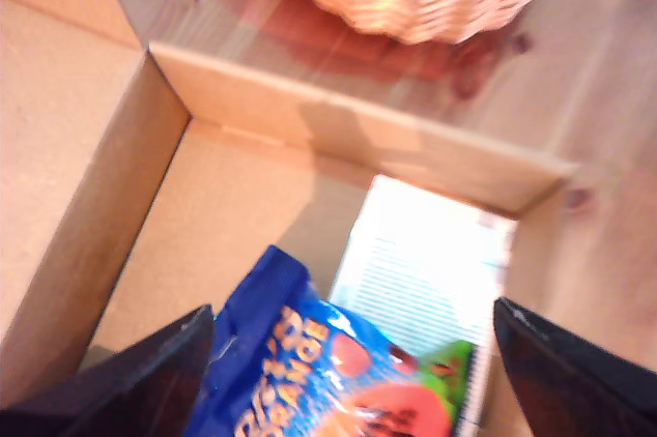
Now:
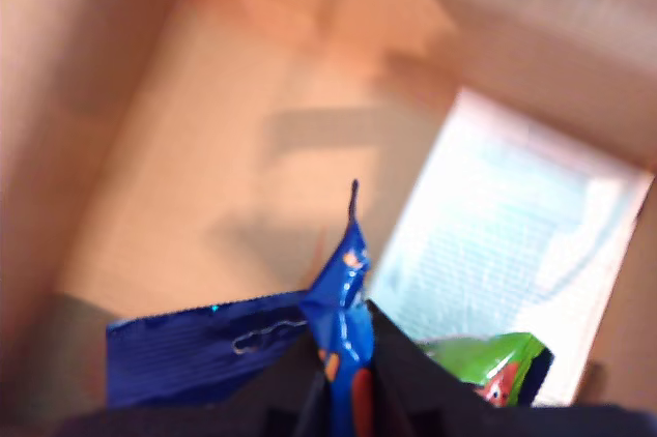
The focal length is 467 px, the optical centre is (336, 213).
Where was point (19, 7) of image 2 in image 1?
[48, 127]
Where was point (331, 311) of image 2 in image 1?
moved
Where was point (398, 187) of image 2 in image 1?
[339, 247]
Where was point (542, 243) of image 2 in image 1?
[453, 286]
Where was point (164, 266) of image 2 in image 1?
[149, 321]
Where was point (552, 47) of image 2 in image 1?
[432, 141]
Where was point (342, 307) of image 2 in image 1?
moved
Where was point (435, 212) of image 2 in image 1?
[369, 265]
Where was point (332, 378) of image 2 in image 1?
on the gripper
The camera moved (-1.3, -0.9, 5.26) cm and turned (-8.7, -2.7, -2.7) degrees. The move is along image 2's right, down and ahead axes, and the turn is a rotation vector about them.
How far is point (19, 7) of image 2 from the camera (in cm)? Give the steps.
Same point in image 1: (48, 127)
Lens distortion: small
With the camera's turn undone = (48, 127) rotated by (8.7, 2.7, 2.7) degrees = (72, 41)
Shift in x = 72 − 19 = 53 px
Pixels from centre = 72 − 336 = -264 px
Depth = (focal length × move right − pixels from centre × move ahead) ÷ shift = (467 × (-1.3) − (-264) × 5.26) ÷ 53 = (-607.1 − (-1388.64)) ÷ 53 = 781.54 ÷ 53 = 14.7 cm
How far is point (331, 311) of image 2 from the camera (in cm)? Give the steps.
Same point in image 1: it moved, so can't triangulate
Depth by eye ≈ 9.1 cm
